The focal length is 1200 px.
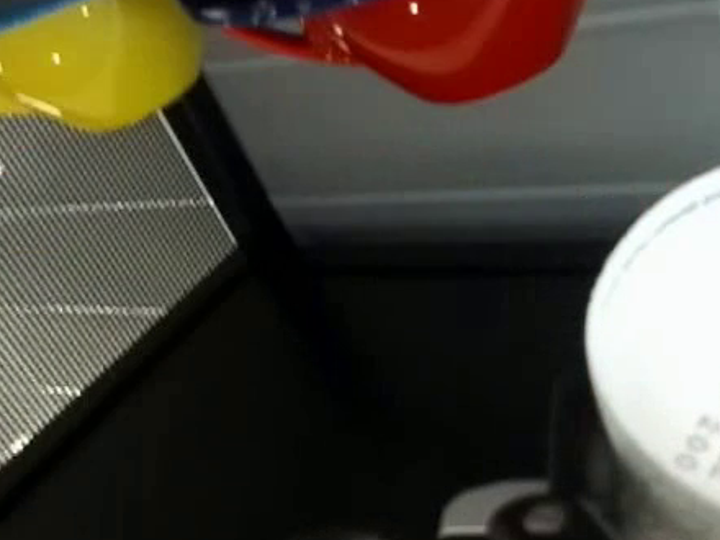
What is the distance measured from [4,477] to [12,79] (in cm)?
34.7

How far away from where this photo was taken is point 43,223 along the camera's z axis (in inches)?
39.03

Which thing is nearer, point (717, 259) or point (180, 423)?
point (717, 259)

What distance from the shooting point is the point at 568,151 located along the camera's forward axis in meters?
0.682

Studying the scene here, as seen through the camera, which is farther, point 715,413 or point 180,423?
point 180,423

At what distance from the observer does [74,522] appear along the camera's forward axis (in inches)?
25.46

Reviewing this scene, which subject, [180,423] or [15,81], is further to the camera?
[180,423]

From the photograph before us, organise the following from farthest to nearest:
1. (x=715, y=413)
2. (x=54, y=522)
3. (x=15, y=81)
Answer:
1. (x=54, y=522)
2. (x=15, y=81)
3. (x=715, y=413)

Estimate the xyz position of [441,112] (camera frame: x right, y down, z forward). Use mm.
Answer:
(49, -94, 720)

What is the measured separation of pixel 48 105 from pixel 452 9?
0.582ft

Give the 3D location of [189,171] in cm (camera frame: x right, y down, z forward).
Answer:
(-11.4, -6.8, 87.4)

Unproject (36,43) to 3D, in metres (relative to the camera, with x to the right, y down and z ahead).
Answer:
(-0.099, -0.071, 0.408)

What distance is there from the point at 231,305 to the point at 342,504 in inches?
9.70

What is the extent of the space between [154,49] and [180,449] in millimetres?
296

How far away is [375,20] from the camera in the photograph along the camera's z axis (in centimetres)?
31.6

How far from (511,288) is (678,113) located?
13.6 centimetres

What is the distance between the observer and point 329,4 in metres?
0.283

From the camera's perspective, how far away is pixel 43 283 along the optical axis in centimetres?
97.6

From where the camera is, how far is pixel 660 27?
595 millimetres

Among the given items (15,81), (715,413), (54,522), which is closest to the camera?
(715,413)

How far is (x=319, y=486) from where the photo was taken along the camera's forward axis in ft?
1.925

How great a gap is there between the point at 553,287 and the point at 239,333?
0.657 feet

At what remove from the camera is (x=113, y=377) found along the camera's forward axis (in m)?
0.747
